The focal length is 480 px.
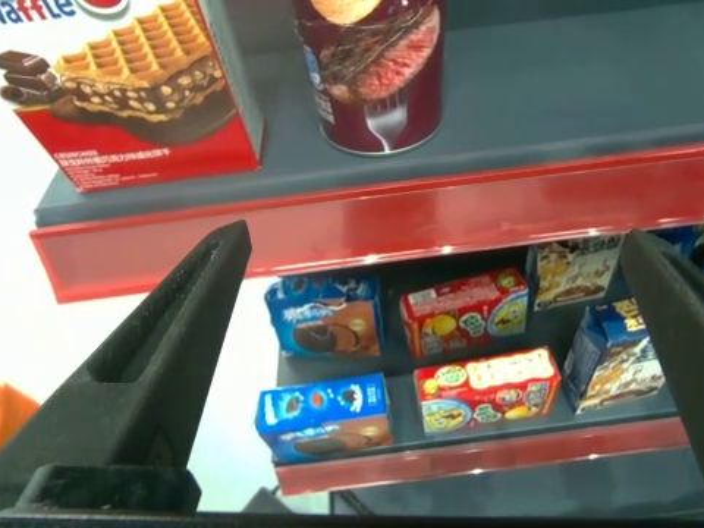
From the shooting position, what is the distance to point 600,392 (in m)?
0.461

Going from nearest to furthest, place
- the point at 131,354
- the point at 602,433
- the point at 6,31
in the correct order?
the point at 131,354 → the point at 6,31 → the point at 602,433

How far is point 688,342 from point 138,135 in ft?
0.710

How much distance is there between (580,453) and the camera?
1.608 ft

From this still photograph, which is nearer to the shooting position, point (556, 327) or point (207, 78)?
point (207, 78)

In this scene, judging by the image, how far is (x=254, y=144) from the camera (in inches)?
8.95

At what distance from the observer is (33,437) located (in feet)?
0.239

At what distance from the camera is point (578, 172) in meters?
0.220

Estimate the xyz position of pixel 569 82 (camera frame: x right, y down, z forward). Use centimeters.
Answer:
(12.1, -10.1, 25.7)

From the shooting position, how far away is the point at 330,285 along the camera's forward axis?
1.748ft

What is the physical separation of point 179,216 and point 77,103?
60mm

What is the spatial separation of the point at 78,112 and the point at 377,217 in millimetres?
133

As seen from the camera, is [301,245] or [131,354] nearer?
[131,354]

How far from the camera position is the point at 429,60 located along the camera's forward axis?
0.205 metres

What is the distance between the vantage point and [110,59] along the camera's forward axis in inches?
7.55

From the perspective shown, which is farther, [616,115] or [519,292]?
[519,292]

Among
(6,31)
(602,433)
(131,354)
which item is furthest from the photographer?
(602,433)

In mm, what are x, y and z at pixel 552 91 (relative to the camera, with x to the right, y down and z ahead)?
(109, -94, 253)

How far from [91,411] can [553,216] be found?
0.699ft

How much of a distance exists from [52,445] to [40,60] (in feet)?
0.572

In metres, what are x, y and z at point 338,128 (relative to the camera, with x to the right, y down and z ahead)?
(-0.006, -0.064, 0.227)

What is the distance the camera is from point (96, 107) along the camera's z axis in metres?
0.207

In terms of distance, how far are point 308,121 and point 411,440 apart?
0.367 m
